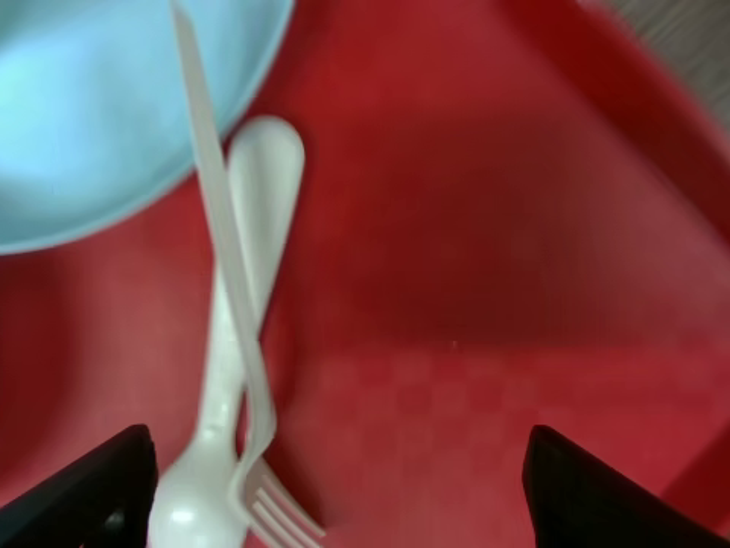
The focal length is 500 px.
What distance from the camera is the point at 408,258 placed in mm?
162

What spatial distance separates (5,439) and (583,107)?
0.22 metres

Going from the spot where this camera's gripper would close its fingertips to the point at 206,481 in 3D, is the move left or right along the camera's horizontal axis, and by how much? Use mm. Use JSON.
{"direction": "left", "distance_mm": 46}

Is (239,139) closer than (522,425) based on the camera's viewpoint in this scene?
Yes

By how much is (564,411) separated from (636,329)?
37 mm

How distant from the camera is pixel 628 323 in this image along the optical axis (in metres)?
0.17

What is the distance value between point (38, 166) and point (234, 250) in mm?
63

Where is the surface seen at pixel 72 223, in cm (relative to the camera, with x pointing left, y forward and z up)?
(8.2, 13.4, 1.4)

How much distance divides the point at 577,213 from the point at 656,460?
9.6cm

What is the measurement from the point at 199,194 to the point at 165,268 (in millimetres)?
26

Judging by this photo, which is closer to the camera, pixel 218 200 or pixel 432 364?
pixel 218 200

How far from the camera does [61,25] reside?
0.449 feet

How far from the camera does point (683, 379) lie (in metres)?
0.18

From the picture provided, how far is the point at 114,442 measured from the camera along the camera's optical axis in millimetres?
80

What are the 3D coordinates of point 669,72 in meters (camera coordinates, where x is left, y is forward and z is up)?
(-0.098, 0.162, 0.065)

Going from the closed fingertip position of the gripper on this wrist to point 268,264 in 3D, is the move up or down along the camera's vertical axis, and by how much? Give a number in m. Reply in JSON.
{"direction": "up", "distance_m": 0.037}

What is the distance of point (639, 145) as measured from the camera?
16.1cm

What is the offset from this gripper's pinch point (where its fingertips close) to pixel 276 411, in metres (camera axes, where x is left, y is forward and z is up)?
(0.025, 0.070, -0.012)

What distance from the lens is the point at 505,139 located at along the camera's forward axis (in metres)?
0.16

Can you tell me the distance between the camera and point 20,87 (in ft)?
0.45

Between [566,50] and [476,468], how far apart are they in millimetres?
141

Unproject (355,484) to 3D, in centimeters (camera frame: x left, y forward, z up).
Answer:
(0.4, 17.2, -7.4)

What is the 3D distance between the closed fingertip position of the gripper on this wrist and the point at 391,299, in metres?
0.07

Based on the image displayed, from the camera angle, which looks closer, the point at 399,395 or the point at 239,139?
the point at 239,139

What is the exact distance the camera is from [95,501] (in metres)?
0.07
